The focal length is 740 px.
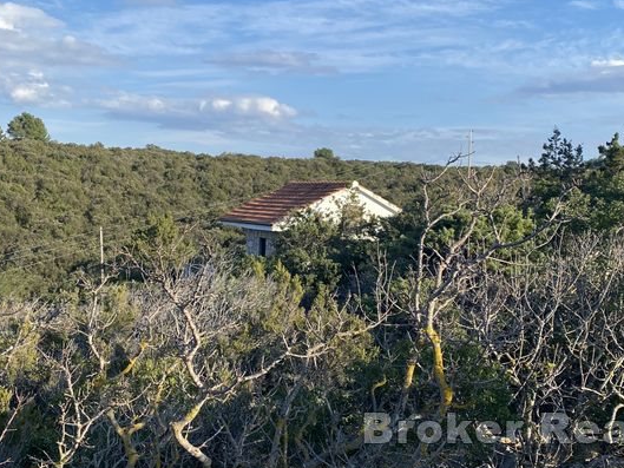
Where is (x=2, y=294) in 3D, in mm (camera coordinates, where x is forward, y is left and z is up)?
(18568, 7876, -1535)

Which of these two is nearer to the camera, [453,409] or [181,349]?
[181,349]

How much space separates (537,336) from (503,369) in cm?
90

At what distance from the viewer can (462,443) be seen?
6650 mm

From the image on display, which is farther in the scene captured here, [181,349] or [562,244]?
[562,244]

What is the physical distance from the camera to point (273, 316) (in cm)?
1100

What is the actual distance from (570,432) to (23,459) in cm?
571

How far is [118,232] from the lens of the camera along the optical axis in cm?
3150

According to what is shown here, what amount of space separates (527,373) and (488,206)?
11.6 feet

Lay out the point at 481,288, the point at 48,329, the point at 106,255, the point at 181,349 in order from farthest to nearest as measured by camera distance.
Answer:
the point at 106,255 → the point at 48,329 → the point at 481,288 → the point at 181,349

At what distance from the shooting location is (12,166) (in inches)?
1440

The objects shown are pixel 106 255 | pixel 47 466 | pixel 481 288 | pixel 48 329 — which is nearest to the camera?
pixel 47 466

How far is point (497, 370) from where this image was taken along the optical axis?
675 centimetres

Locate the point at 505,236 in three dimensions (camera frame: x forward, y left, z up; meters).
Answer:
(12.17, -3.16, -0.04)

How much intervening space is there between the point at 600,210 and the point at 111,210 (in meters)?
25.9

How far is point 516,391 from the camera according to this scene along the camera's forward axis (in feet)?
24.3

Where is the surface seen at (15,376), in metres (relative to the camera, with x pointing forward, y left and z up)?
(9.33, 3.80, -1.83)

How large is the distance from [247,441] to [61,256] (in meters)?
23.1

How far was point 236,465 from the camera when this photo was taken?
17.8ft

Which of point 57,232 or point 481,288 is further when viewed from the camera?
point 57,232

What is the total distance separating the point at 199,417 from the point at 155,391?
51 cm

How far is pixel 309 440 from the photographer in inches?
300

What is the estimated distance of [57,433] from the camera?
833cm
